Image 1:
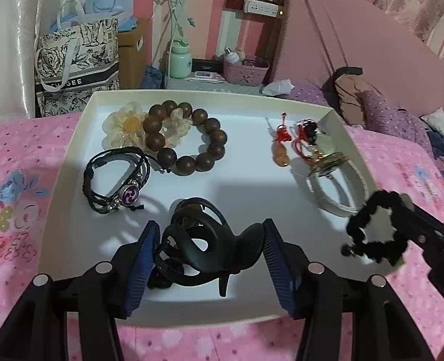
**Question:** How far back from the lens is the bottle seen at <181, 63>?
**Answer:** 826 millimetres

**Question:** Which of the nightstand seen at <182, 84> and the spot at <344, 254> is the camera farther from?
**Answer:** The nightstand seen at <182, 84>

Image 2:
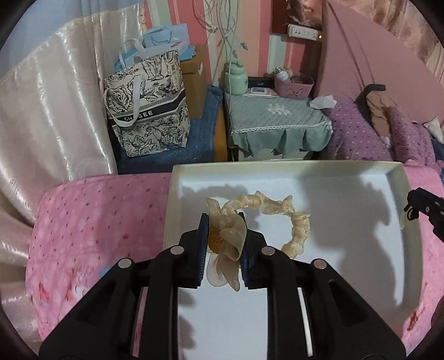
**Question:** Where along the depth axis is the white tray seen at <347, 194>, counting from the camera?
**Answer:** 173 millimetres

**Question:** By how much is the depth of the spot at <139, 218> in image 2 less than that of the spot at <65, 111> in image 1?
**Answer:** 361 millimetres

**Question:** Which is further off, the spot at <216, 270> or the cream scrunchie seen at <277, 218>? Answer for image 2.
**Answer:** The cream scrunchie seen at <277, 218>

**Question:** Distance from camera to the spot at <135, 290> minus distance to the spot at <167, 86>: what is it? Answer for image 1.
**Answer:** -762 millimetres

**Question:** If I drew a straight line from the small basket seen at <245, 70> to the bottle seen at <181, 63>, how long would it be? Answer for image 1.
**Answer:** 273 millimetres

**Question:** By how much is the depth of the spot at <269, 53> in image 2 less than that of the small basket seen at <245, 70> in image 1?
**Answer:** 211 millimetres

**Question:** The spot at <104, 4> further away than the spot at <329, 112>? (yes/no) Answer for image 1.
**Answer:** Yes

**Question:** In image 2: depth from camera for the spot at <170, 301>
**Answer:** 46 millimetres

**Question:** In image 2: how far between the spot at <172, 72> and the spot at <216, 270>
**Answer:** 480 millimetres

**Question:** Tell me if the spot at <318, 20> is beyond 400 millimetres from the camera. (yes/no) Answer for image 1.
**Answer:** Yes

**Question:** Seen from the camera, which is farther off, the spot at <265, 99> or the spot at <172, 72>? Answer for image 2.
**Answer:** The spot at <265, 99>

